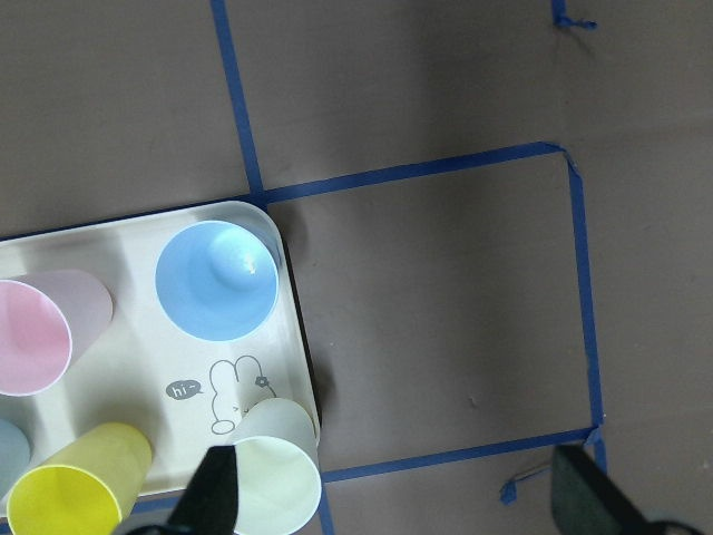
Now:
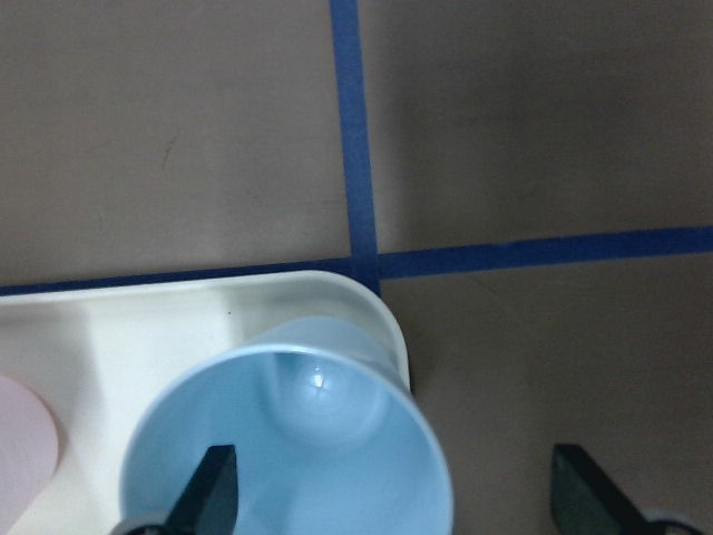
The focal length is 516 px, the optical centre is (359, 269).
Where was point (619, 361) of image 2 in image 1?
[390, 234]
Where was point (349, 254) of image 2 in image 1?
[249, 192]
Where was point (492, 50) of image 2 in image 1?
[308, 83]
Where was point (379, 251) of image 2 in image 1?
[264, 189]
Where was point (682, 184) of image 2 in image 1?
[409, 142]
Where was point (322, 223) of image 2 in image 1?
[233, 177]
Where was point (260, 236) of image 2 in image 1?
[203, 186]
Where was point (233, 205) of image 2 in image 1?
[187, 172]
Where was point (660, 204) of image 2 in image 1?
[400, 153]
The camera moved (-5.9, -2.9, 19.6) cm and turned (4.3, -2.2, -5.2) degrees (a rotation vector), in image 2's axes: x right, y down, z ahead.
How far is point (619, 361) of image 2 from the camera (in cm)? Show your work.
Same point in image 1: (390, 234)
Lens distortion: small
Without the rotation = (390, 234) rotated by (-4.3, 2.2, 5.2) degrees = (411, 277)
Disparity in x = 411 − 619 = -208 px
Pixels from centre = 411 − 359 = 52 px
Depth = (focal length × move right − pixels from centre × move ahead) ÷ disparity = (516 × (-5.9) − 52 × 19.6) ÷ (-208) = (-3044.4 − 1019.2) ÷ (-208) = -4063.6 ÷ (-208) = 19.5 cm
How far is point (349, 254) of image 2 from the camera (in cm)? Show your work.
Same point in image 1: (249, 192)
Lens distortion: small
Without the rotation = (249, 192) rotated by (-4.3, 2.2, 5.2) degrees = (276, 223)
Disparity in x = 276 − 349 = -73 px
Pixels from centre = 276 − 359 = -83 px
Depth = (focal length × move right − pixels from centre × move ahead) ÷ disparity = (516 × (-5.9) − (-83) × 19.6) ÷ (-73) = (-3044.4 − (-1626.8)) ÷ (-73) = -1417.6 ÷ (-73) = 19.4 cm
